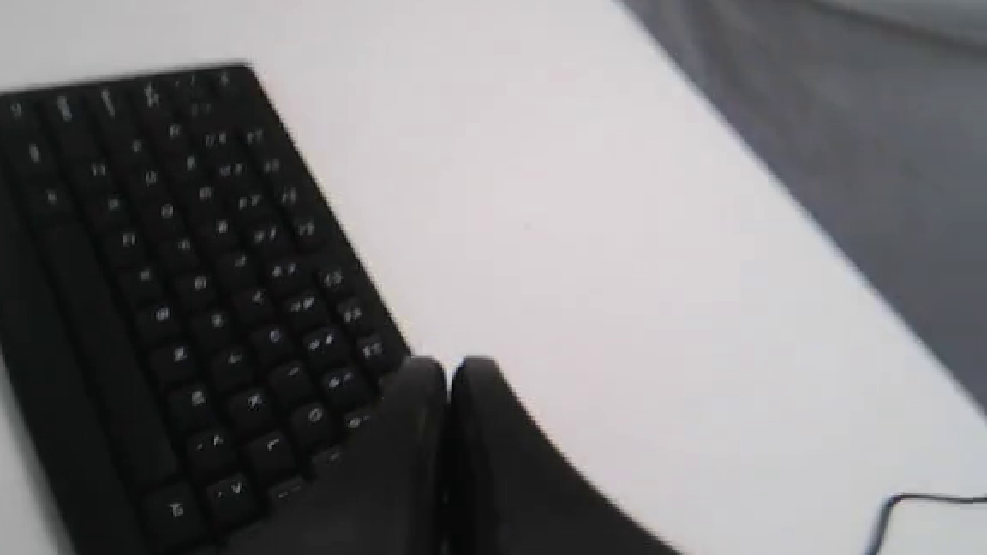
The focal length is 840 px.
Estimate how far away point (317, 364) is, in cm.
34.8
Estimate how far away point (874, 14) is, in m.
0.993
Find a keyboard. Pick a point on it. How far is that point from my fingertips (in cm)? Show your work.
Where the fingertips would meet: at (448, 464), depth ≈ 12.0 cm
Keyboard: at (201, 338), depth ≈ 33.6 cm
Forward = object depth - fingertip depth = 33.6 - 12.0 = 21.6 cm
Right of the fingertips ≈ -9.5 cm
Down from the fingertips ≈ 1.1 cm
Distance = √(forward² + right² + down²) = √(21.6² + (-9.5)² + 1.1²) = 23.6 cm
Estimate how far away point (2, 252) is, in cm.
33.4
